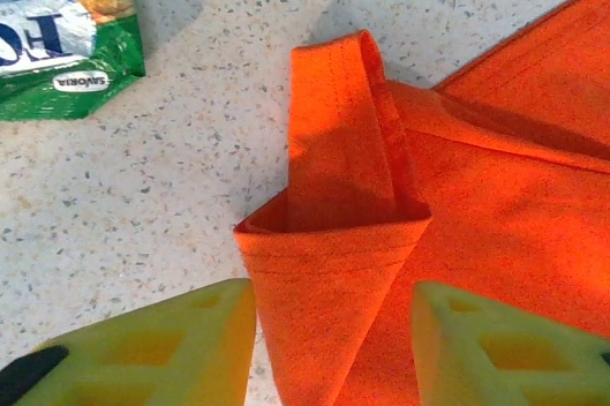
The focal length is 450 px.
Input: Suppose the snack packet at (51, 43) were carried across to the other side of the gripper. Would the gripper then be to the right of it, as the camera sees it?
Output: no
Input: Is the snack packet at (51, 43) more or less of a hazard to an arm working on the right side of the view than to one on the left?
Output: less
